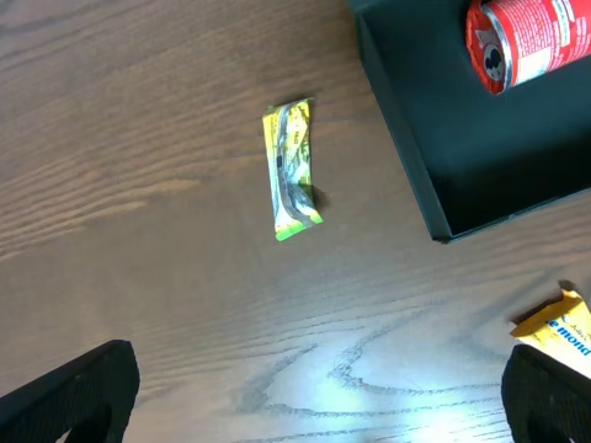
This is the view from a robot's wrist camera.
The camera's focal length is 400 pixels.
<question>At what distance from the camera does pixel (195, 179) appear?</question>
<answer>Around 40.0 cm.</answer>
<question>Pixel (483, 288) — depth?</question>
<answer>Around 33.8 cm.</answer>
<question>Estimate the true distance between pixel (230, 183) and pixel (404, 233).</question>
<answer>Around 17.1 cm.</answer>
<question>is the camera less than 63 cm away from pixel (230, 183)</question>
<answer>Yes.</answer>
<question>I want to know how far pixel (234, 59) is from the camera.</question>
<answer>Around 39.4 cm.</answer>
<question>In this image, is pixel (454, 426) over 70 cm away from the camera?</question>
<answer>No.</answer>
